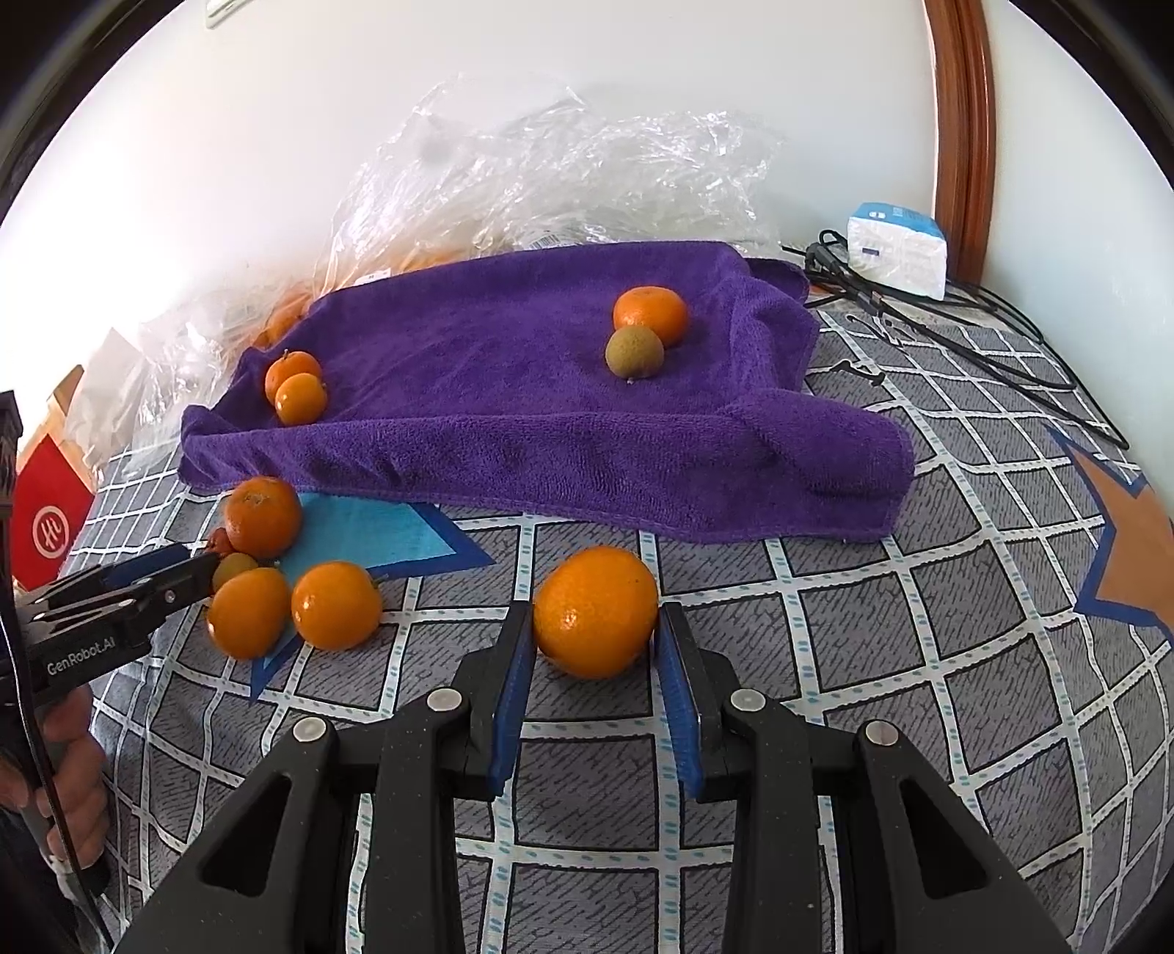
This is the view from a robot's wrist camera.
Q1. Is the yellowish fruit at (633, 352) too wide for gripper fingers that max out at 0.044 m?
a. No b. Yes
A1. a

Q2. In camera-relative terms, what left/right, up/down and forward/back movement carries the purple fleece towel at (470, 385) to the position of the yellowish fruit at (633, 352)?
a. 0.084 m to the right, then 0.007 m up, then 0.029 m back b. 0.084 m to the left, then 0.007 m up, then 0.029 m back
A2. a

